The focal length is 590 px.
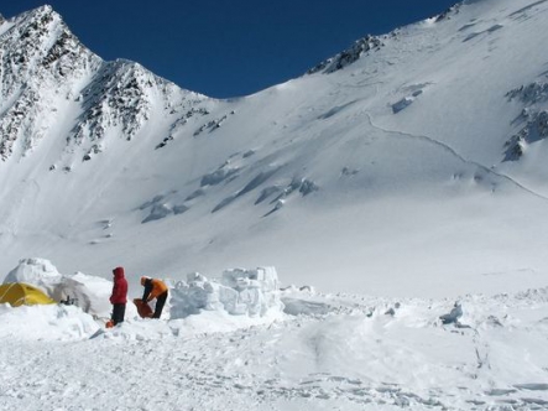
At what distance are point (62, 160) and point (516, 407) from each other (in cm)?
7161

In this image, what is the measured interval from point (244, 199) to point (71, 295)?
28842 mm

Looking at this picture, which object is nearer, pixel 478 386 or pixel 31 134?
pixel 478 386

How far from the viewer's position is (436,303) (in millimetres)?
15677

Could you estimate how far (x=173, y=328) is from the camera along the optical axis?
12616 millimetres

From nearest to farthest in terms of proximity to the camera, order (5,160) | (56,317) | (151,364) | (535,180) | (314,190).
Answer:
(151,364) < (56,317) < (535,180) < (314,190) < (5,160)

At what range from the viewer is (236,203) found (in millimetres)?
49891

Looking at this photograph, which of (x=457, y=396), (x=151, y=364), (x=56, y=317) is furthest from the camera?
(x=56, y=317)

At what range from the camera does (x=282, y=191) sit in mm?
46589

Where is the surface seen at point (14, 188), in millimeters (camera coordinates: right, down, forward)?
(-31064, -2002, 69398)

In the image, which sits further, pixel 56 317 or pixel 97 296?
pixel 97 296

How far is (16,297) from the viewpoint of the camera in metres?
18.5

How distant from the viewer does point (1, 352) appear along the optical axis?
10.7 metres

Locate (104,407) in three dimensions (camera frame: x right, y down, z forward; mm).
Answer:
(-2127, 2527, 7478)

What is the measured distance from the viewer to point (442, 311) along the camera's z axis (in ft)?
42.9

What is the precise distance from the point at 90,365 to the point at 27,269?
1725cm

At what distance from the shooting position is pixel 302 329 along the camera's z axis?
35.2 feet

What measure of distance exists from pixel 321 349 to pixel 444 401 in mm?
2563

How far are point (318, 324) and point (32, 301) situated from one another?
11205 millimetres

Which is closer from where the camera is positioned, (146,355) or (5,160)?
(146,355)

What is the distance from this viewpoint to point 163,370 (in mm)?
9091

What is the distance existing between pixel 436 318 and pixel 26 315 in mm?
9116

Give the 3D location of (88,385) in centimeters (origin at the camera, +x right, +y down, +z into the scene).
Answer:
(-263, 254, 842)
